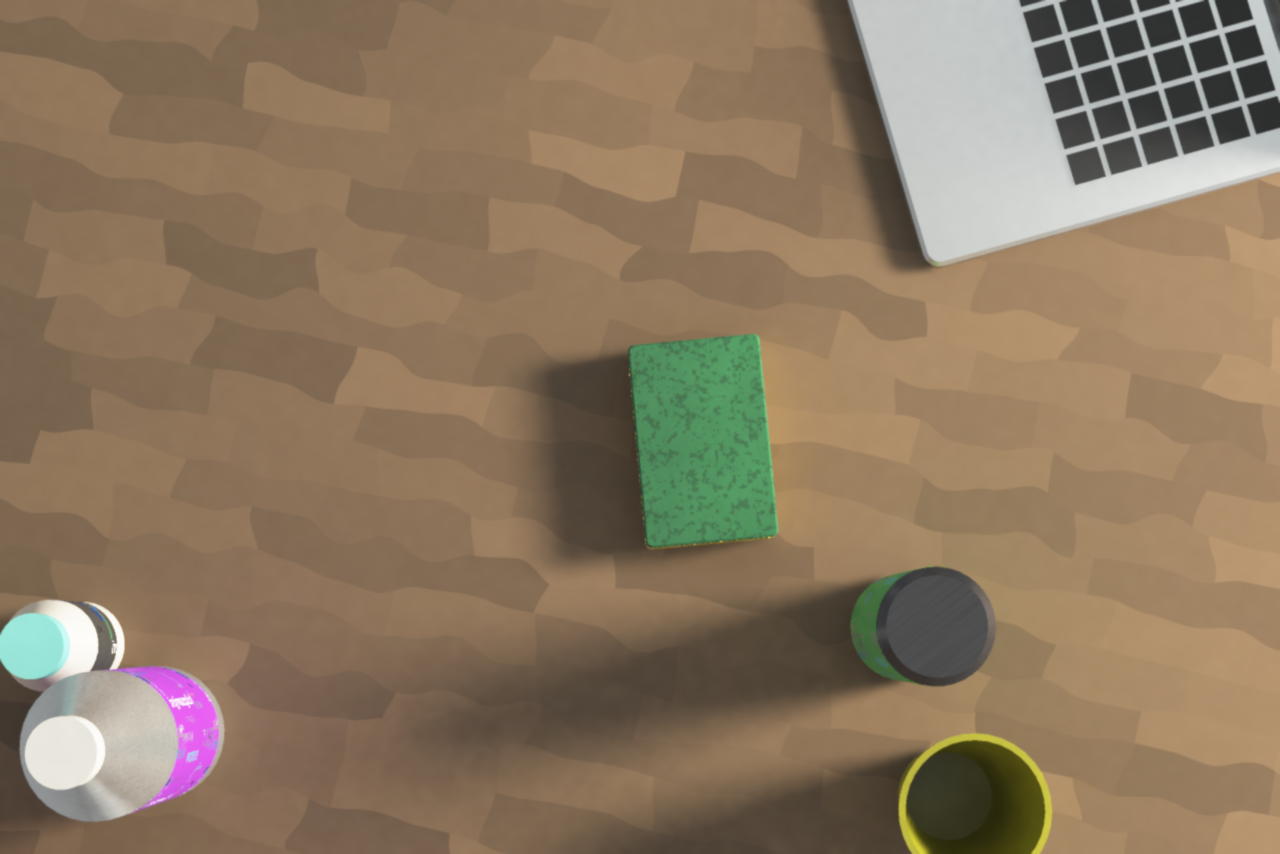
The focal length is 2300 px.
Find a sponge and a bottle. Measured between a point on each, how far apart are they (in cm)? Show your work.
Sponge: at (702, 441), depth ≈ 113.0 cm
Bottle: at (120, 740), depth ≈ 98.3 cm
Offset in the image plane ≈ 28.3 cm
Depth offset = 113.0 - 98.3 = 14.7 cm
Distance = √(offset in the image plane² + depth offset²) = √(28.3² + 14.7²) = 31.9 cm
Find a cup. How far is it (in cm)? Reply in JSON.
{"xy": [974, 799], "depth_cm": 113.8}
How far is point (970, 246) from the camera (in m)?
1.154
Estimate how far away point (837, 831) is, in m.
1.140
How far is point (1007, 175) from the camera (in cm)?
115.7
